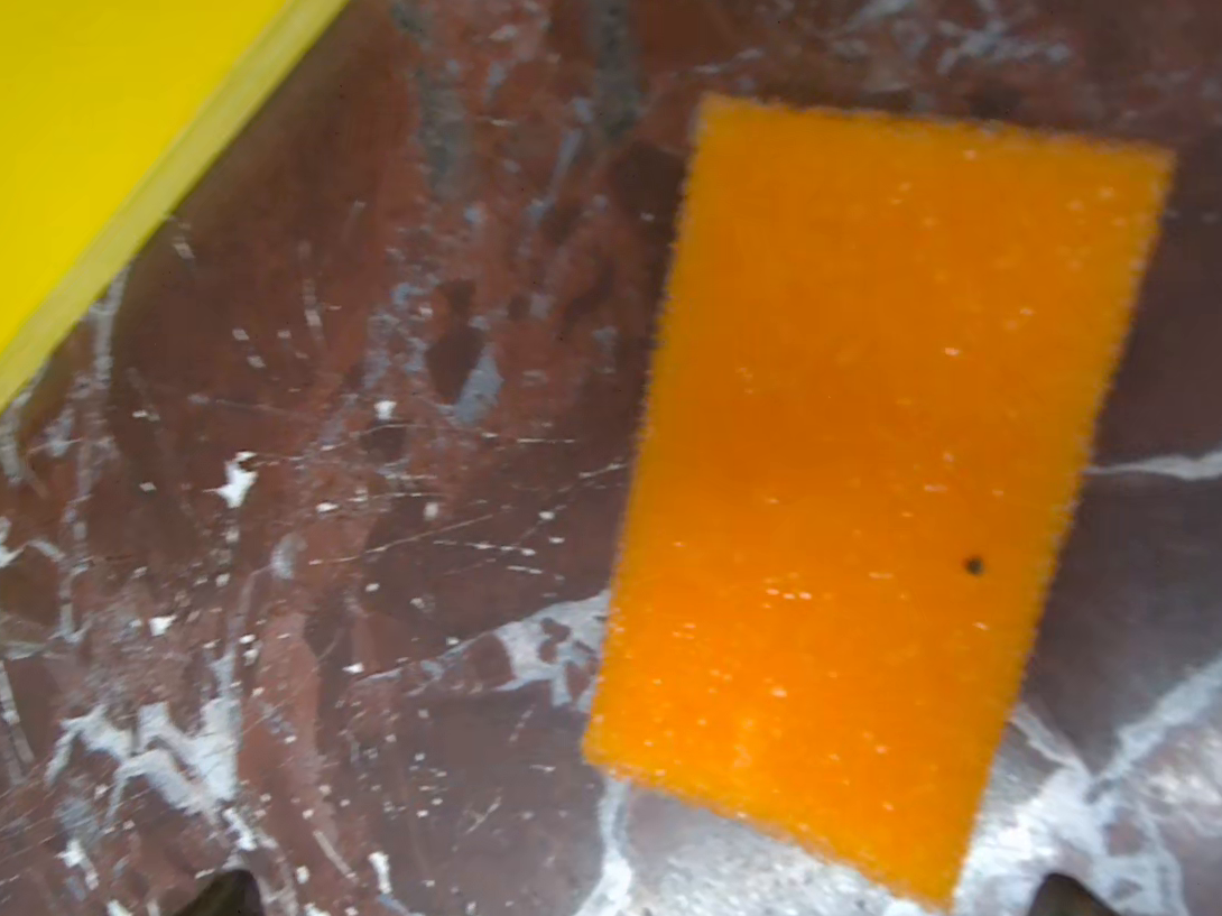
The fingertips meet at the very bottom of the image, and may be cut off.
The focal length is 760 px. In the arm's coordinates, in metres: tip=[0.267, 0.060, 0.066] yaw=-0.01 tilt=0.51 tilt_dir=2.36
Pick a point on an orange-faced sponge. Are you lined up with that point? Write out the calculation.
Orange-faced sponge: at (905, 275)
Where the gripper would land: (718, 745)
Gap right in the picture ~ 0.028 m
Gap up in the picture ~ 0.075 m
Picture right, in the arm's axes = (cos(yaw), sin(yaw)) = (cos(-0.01), sin(-0.01)) = (1.000, -0.010)
Picture up, in the arm's axes = (-sin(yaw), cos(yaw)) = (0.010, 1.000)
Move = gap right * picture right + gap up * picture up = 0.028 * (1.000, -0.010) + 0.075 * (0.010, 1.000) = (0.029, 0.075) m
New position = tip + move = (0.267, 0.060) + (0.029, 0.075) = (0.296, 0.135) m
Length of the move = sqrt(0.029**2 + 0.075**2) = 0.080 m
Lined up (within 0.02 m)? 0.080 >= 0.02, so no
